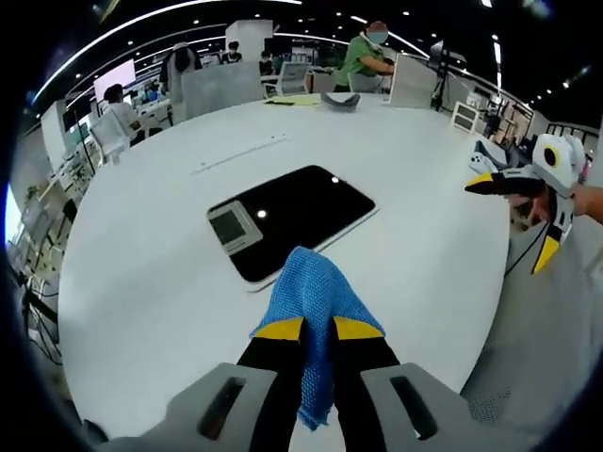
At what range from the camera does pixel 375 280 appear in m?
0.227

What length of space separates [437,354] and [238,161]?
0.490 metres

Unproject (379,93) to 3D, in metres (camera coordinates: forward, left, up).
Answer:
(1.370, -0.586, 1.196)

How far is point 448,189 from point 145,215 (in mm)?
648

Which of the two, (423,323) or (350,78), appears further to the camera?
(350,78)

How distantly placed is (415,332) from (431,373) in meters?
0.056

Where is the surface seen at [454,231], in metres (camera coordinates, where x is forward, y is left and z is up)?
(0.286, -0.251, -0.001)

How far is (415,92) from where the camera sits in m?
0.974

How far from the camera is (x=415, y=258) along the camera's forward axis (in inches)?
9.80

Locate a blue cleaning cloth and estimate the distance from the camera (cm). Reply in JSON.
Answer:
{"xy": [311, 301], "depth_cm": 11.7}

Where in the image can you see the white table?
[141, 282]

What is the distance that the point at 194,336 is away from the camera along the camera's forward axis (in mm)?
170

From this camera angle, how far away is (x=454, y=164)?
48.4 cm

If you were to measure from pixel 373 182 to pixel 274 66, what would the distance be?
12.580ft

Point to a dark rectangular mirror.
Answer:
(294, 218)

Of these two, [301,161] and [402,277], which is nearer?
[402,277]

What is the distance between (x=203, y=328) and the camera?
17.8cm

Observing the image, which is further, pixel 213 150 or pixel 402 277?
pixel 213 150

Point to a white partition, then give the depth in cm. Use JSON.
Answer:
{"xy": [222, 89], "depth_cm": 82.6}

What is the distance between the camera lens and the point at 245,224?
27.5 cm

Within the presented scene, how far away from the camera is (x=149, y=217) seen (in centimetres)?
28.4
